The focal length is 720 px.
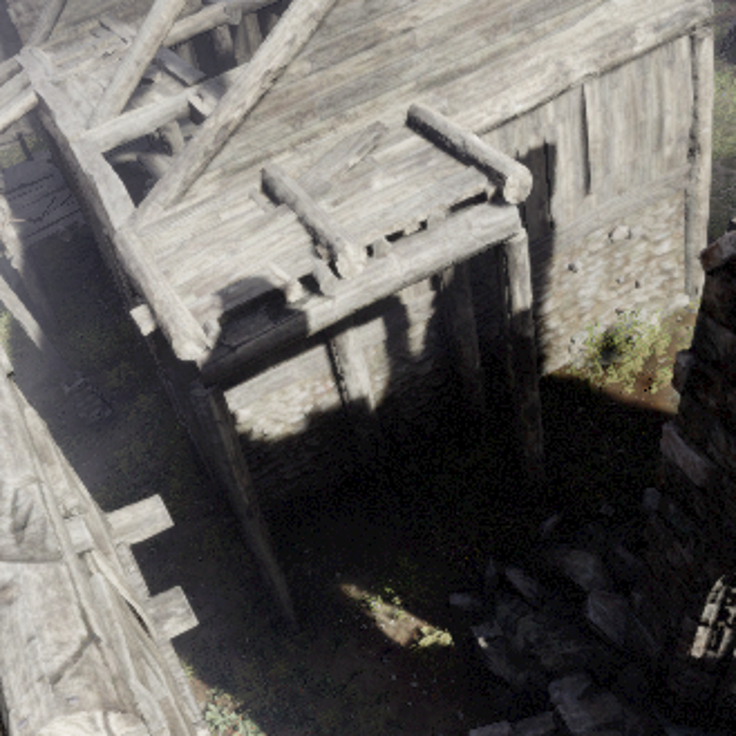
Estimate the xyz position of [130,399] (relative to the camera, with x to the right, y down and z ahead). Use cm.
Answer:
(-581, 79, 1702)

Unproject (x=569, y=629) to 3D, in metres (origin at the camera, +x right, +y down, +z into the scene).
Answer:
(2.86, 3.79, 10.26)

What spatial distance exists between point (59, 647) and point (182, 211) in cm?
806

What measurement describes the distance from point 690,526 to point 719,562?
1.66 ft

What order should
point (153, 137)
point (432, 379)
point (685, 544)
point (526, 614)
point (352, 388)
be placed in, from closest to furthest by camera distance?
point (685, 544)
point (526, 614)
point (352, 388)
point (432, 379)
point (153, 137)

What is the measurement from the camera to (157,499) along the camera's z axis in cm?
801

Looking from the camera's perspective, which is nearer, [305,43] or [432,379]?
[305,43]

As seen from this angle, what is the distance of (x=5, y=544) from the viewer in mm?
3491

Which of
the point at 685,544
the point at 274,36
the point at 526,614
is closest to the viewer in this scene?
the point at 685,544

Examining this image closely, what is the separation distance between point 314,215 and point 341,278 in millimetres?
902

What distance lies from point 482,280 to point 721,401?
656 cm

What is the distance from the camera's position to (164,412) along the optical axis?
643 inches

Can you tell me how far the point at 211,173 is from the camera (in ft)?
33.4

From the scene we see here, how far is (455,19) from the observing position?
35.7 ft

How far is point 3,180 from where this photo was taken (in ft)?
72.4

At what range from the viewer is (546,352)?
1441 cm

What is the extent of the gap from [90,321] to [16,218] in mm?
3859

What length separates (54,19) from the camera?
66.6ft

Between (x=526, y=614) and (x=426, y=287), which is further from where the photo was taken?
(x=426, y=287)

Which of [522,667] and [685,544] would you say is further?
[522,667]

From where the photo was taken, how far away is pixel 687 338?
14.3 metres

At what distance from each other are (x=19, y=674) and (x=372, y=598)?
920cm

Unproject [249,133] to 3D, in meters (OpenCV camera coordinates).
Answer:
(-1.65, -3.04, 10.17)
